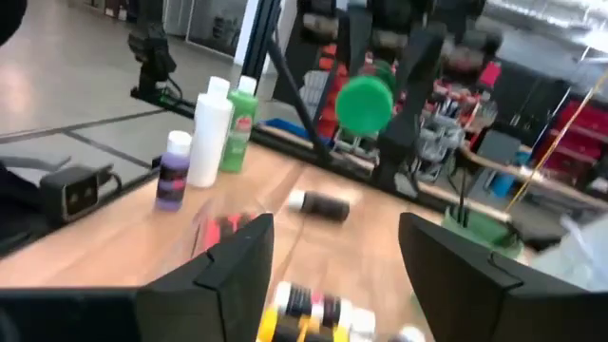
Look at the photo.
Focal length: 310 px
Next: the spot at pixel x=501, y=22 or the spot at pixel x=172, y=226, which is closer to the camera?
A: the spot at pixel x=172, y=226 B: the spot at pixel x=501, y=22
A

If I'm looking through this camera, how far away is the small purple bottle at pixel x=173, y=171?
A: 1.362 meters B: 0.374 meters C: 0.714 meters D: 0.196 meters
B

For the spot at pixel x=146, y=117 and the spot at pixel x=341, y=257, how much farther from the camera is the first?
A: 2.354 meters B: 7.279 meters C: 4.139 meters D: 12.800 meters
A

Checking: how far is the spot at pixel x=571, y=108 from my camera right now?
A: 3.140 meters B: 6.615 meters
A

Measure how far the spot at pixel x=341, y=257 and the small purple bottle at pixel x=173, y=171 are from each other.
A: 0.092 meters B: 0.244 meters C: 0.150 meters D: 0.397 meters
B

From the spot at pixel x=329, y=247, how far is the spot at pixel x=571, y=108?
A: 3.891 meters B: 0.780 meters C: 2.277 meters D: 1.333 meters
A

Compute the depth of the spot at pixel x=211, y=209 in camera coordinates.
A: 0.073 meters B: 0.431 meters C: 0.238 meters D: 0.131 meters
B

